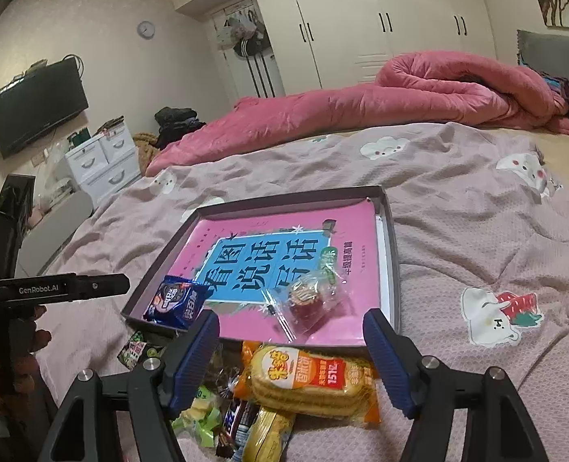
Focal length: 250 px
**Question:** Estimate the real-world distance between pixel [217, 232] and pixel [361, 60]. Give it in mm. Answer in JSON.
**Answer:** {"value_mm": 2494}

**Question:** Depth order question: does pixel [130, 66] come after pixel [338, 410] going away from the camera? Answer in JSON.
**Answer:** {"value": true}

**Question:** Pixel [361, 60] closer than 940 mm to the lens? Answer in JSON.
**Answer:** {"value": false}

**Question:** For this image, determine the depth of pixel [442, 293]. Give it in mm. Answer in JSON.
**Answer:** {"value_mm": 192}

